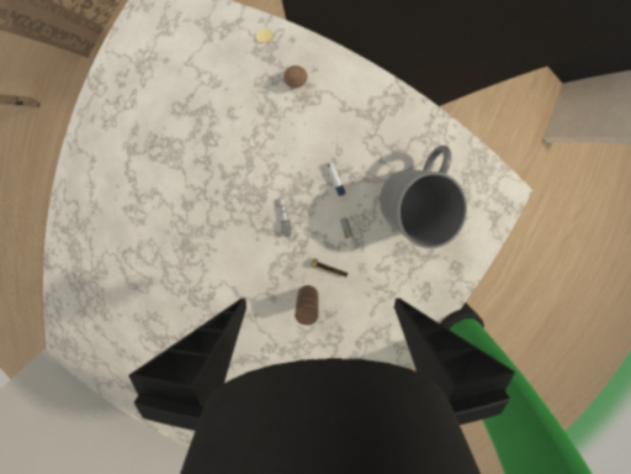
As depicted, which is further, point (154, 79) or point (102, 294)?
point (102, 294)

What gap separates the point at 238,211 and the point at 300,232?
3.49 inches

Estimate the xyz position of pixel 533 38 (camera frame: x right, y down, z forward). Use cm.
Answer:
(46.6, -42.4, 35.9)

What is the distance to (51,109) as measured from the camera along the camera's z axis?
3.680 feet

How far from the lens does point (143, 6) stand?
27.8cm

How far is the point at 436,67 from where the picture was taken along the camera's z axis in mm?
753

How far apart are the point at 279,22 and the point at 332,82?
11.7cm

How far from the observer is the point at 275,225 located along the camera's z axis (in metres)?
0.37

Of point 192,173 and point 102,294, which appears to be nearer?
point 192,173

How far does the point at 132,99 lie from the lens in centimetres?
32.1

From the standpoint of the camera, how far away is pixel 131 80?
12.34 inches

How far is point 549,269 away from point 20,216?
12.807ft

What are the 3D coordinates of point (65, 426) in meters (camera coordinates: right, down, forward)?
(-0.578, 0.438, 0.350)

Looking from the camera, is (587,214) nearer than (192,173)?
No

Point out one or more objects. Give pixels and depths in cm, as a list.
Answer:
- ball [295,77]: 29.5 cm
- cylinder [307,305]: 33.7 cm
- battery [335,179]: 34.5 cm
- coin [264,36]: 30.2 cm
- plug [285,221]: 36.0 cm
- mug [425,203]: 35.9 cm

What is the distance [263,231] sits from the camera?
0.37 meters

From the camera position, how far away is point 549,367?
163.7cm

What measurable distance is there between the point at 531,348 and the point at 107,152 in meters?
2.53
